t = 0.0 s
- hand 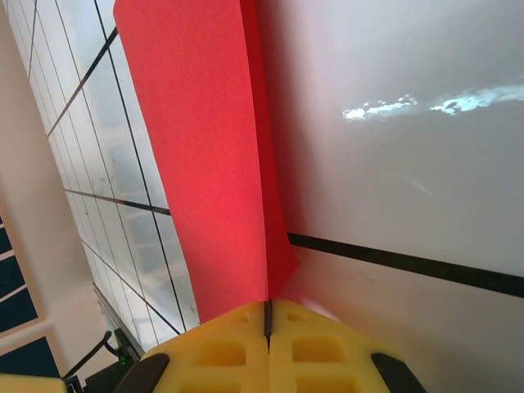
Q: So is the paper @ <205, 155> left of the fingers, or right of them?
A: Left
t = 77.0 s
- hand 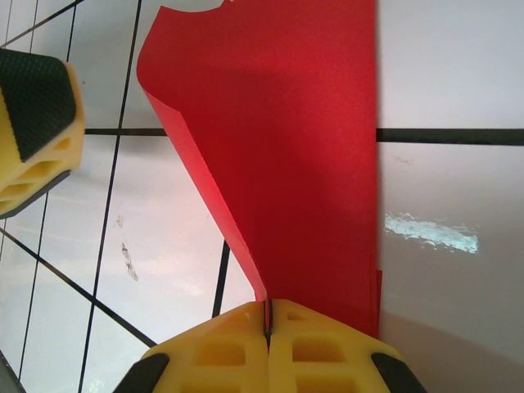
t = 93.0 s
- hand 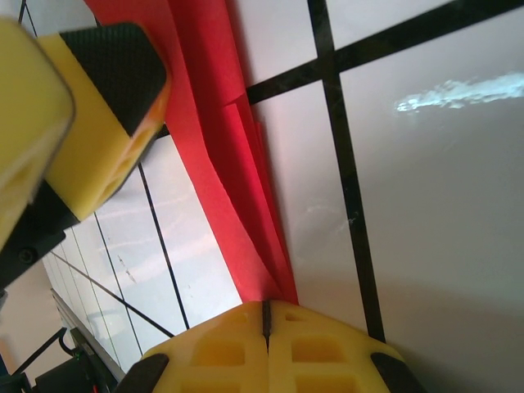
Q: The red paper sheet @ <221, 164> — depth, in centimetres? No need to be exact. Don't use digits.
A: Eight centimetres
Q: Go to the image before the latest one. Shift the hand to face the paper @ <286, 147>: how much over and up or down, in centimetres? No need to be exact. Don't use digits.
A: One centimetre right, four centimetres up
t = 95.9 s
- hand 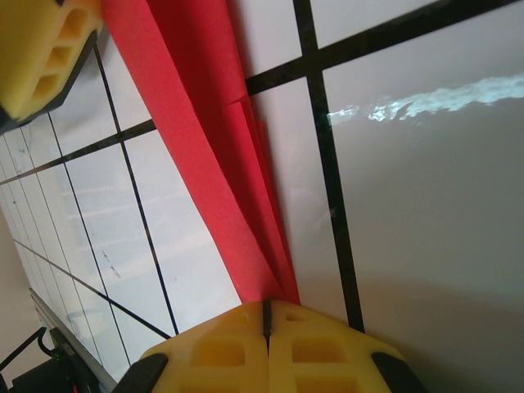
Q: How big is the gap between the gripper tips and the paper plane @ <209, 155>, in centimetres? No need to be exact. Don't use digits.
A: Five centimetres
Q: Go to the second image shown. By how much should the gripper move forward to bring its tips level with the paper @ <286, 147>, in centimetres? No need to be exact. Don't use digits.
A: Three centimetres
